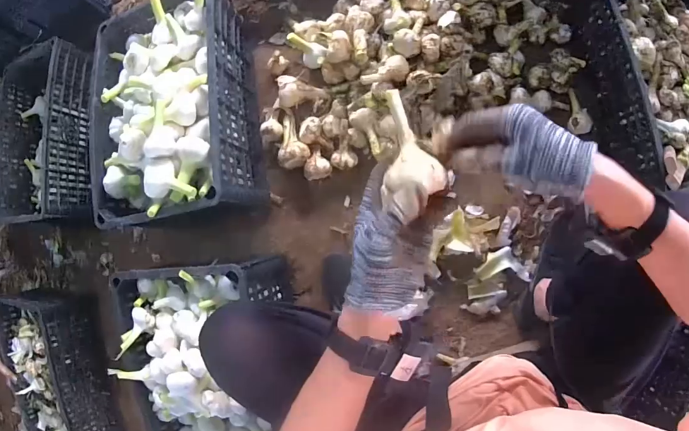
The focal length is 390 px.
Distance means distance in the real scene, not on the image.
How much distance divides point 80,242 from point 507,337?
46.40 inches

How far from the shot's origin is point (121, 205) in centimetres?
69.3

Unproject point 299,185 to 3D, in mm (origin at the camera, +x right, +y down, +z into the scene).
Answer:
(-100, -65, 851)

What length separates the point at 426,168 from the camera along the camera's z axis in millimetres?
315

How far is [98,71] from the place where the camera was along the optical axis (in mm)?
679

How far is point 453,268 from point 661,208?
1.755 ft

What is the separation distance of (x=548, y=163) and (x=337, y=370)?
255 mm

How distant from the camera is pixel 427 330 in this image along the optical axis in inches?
31.25

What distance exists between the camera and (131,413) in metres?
0.937

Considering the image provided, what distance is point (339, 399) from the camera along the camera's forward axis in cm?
33.1

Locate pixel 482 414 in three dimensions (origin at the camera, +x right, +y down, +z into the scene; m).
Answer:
(0.167, 0.258, 0.427)

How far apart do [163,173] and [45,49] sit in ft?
2.053

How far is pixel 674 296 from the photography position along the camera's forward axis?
26.3 cm

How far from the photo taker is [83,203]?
860 mm

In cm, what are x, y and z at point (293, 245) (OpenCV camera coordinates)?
(-11.1, 6.5, 83.8)

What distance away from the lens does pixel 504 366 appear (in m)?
0.449
